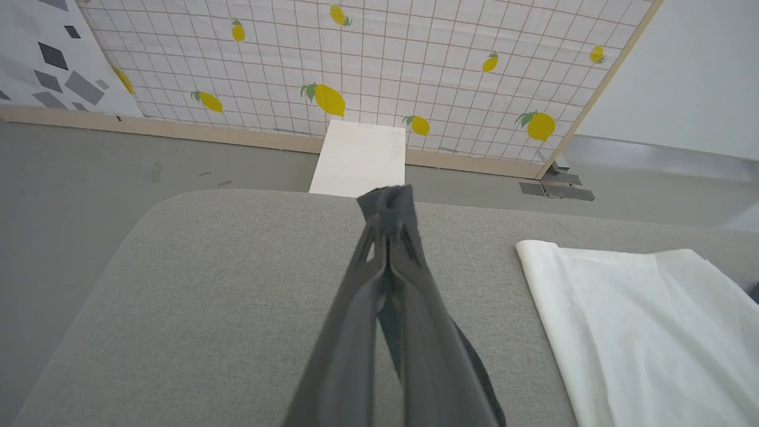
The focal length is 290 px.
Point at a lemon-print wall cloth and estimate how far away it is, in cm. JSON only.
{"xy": [475, 72], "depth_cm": 71.8}
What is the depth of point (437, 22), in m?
0.640
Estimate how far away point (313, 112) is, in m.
0.850
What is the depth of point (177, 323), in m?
0.281
